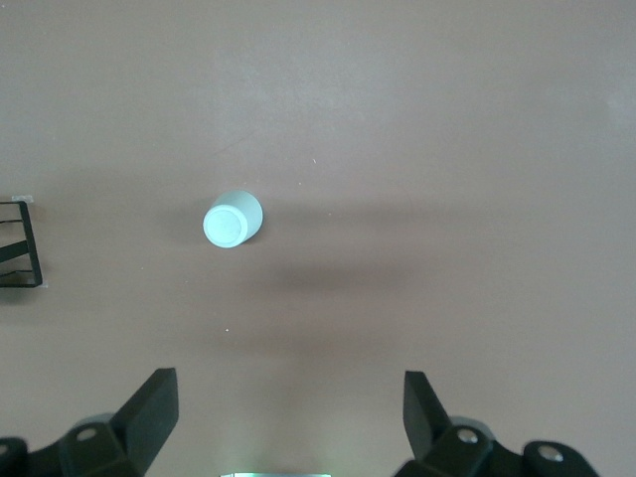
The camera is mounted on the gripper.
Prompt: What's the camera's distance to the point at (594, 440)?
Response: About 661 mm.

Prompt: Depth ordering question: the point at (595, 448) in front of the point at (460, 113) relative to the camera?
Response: No.

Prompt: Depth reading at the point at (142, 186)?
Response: About 556 mm.

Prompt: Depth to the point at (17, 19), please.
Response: About 502 mm.

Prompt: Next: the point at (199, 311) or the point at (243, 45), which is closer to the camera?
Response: The point at (243, 45).

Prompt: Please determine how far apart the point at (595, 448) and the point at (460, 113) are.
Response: About 624 mm.

